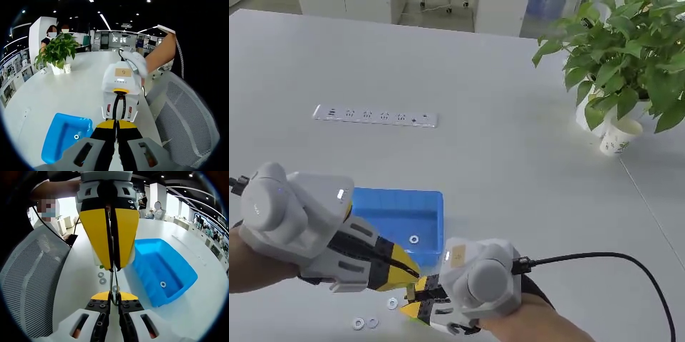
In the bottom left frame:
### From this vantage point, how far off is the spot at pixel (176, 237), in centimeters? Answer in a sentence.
The range from the camera to the spot at pixel (176, 237) is 35.2 cm.

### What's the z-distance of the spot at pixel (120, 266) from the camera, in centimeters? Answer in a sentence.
In camera coordinates, the spot at pixel (120, 266) has a depth of 5.5 cm.

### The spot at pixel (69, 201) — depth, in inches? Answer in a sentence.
Looking through the camera, the spot at pixel (69, 201) is about 103.7 in away.

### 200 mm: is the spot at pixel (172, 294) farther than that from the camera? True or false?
False.

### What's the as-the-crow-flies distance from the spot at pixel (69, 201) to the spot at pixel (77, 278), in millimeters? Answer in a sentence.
The spot at pixel (69, 201) and the spot at pixel (77, 278) sit about 4638 mm from each other.

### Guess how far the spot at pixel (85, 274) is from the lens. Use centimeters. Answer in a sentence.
The spot at pixel (85, 274) has a depth from the camera of 17.7 cm.

